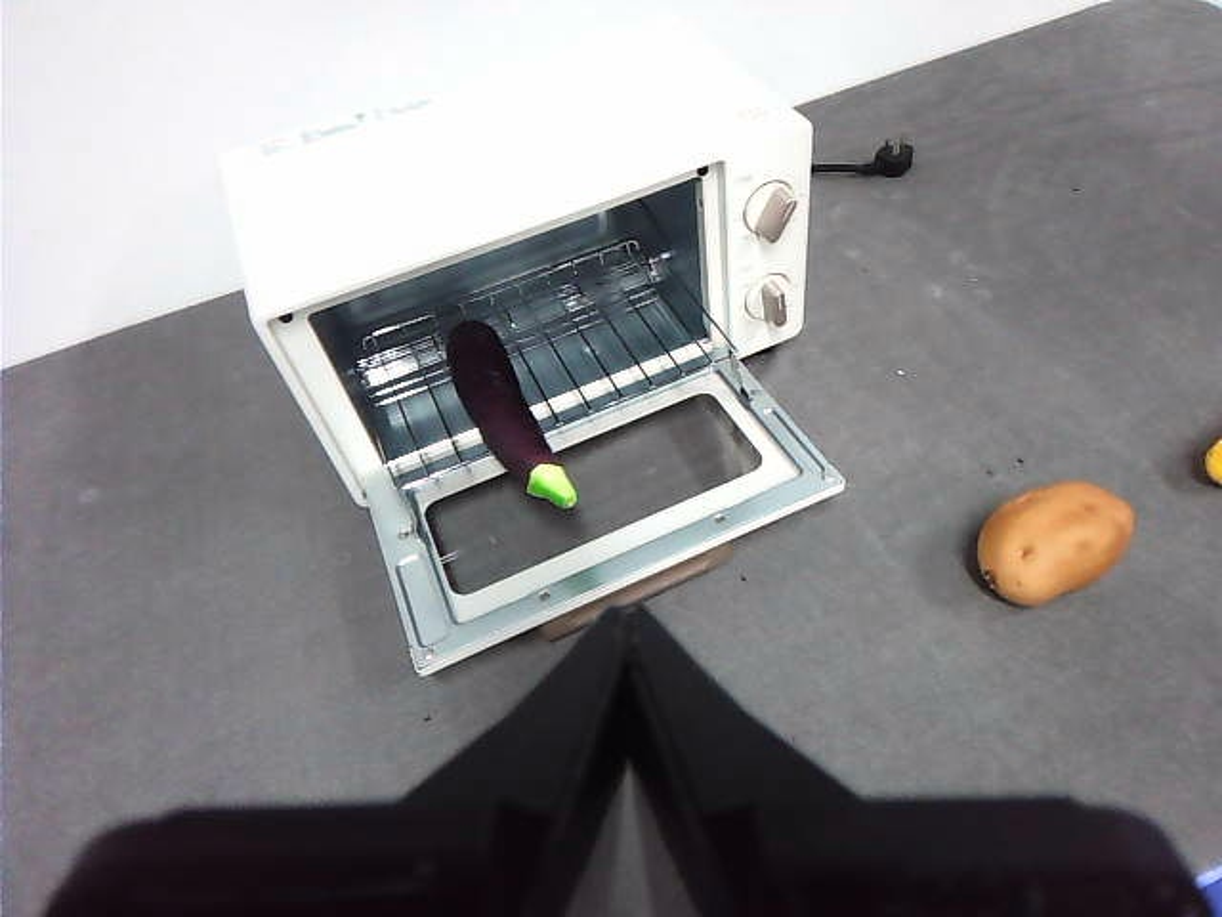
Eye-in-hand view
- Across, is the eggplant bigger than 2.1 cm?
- yes
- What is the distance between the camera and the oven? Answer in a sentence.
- The camera is 56.6 cm from the oven.
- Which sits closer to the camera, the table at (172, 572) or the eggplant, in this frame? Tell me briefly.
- The eggplant, it seems.
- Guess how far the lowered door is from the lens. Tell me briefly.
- 62.7 cm, roughly.
